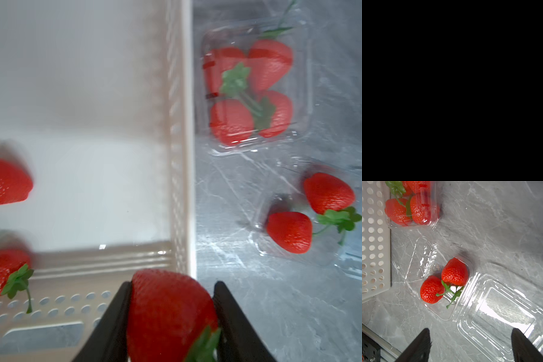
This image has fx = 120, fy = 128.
- How big is the gap between the gripper tips and the open container @ 422,260? Answer in a sentence.
- The straight-line distance between the gripper tips and the open container @ 422,260 is 17.4 cm.
